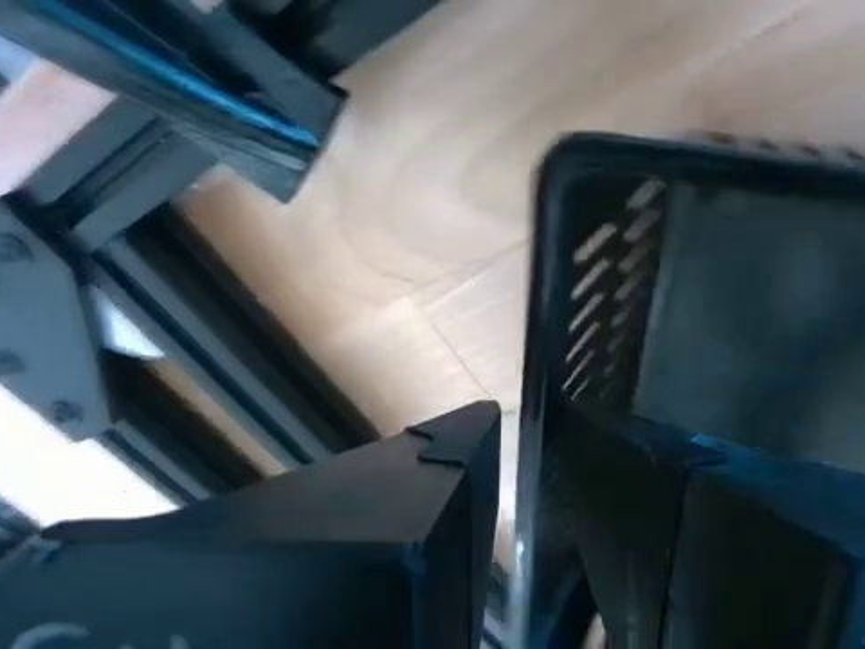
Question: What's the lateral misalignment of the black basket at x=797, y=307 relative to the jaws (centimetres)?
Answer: right: 6.2 cm

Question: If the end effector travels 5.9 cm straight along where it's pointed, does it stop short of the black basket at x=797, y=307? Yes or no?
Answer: no

